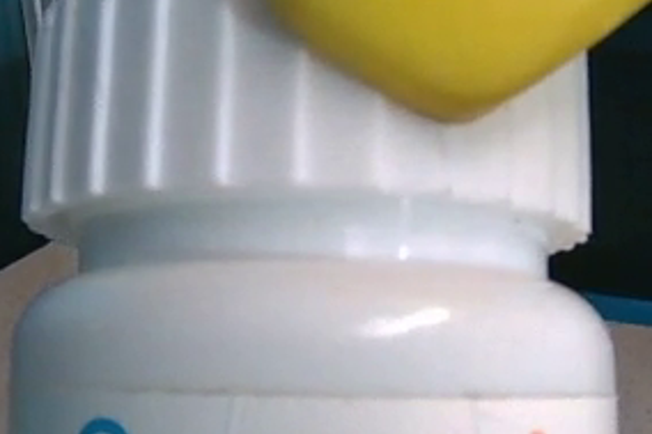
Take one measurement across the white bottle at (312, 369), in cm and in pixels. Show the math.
Physical size ~ 3.7 cm
Opposite edges: (14, 369), (611, 369)
Size in pixels = 611 - 14 = 597 px
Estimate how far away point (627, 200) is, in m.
0.61
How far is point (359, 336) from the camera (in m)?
0.05
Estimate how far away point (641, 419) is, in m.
0.48
